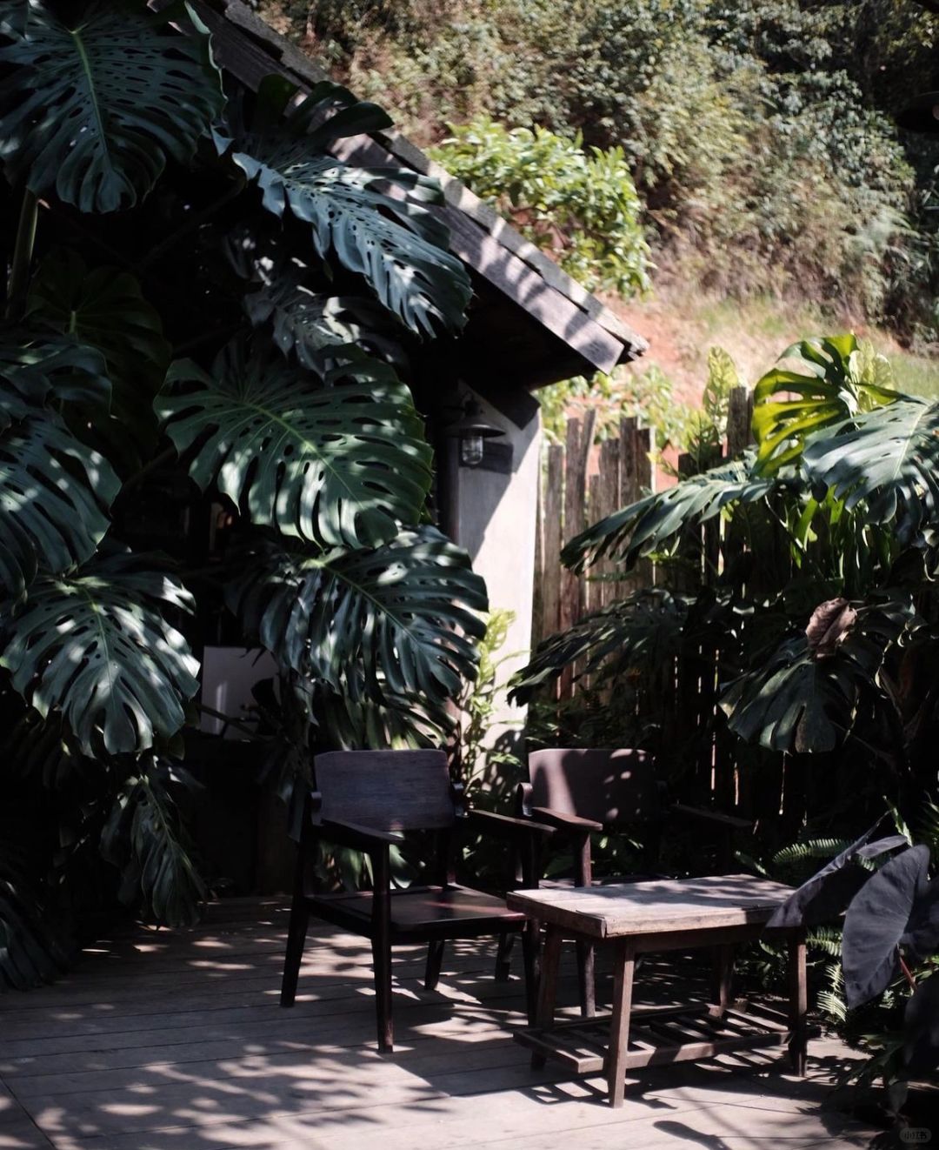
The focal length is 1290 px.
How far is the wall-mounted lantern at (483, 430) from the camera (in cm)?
570.3
